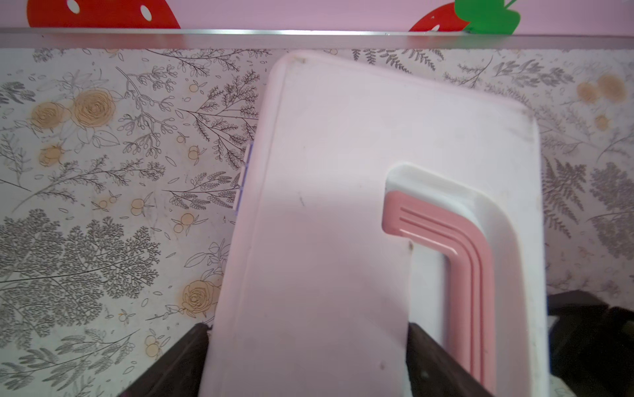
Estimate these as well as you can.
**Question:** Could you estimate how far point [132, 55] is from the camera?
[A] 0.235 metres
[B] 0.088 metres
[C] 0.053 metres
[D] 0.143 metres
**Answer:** A

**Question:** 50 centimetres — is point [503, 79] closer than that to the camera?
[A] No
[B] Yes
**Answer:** B

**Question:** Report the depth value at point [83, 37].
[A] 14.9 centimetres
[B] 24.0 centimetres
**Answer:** B

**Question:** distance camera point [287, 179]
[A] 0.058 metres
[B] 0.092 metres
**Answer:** B

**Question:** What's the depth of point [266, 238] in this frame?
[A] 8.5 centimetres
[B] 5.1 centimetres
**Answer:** A

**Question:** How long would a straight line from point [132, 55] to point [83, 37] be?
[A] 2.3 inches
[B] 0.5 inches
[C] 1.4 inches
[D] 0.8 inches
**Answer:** A

